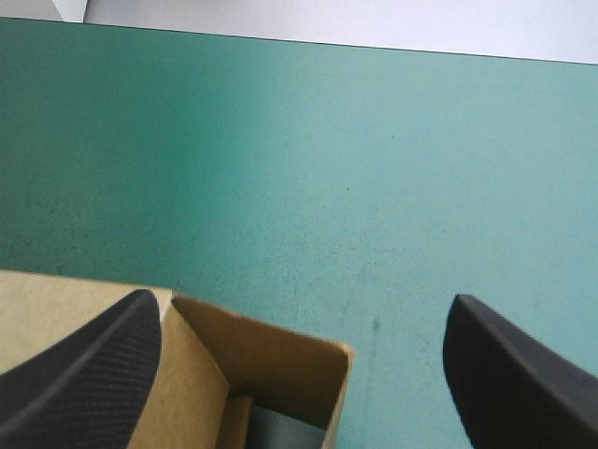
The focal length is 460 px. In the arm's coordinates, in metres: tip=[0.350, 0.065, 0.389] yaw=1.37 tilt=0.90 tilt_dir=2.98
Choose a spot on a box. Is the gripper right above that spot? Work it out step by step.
Box: at (253, 359)
Going straight down, the gripper lands at: (314, 432)
Error right in the image ≈ -0.040 m
Error up in the image ≈ 0.035 m
Image right, in the arm's axes = (cos(yaw), sin(yaw)) = (cos(1.37), sin(1.37)) = (0.199, 0.980)
Image up, in the arm's axes = (-sin(yaw), cos(yaw)) = (-0.980, 0.199)
Move = error right × image right + error up × image up = -0.040 × (0.199, 0.980) + 0.035 × (-0.980, 0.199) = (-0.042, -0.032) m
Goal = tip + move = (0.350, 0.065) + (-0.042, -0.032) = (0.308, 0.033) m
Distance to move = √((-0.042)² + (-0.032)²) = 0.053 m
Lined up (within 0.02 m)? 0.053 ≥ 0.02, so no
